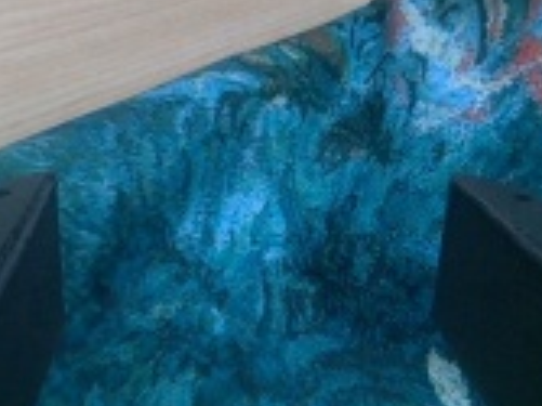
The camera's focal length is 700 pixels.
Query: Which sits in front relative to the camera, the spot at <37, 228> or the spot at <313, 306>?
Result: spot at <37, 228>
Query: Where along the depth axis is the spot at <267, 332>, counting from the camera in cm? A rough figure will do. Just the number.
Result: 14
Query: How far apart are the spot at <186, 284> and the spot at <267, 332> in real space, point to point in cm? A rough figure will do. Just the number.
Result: 2
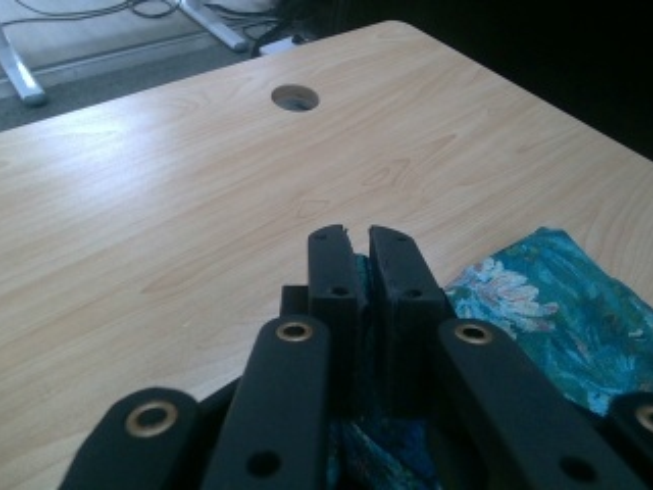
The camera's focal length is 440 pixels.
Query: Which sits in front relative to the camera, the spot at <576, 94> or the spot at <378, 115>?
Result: spot at <378, 115>
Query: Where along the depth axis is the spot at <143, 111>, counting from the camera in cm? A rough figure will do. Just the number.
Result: 40
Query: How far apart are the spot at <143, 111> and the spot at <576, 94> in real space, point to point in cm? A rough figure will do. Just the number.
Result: 77
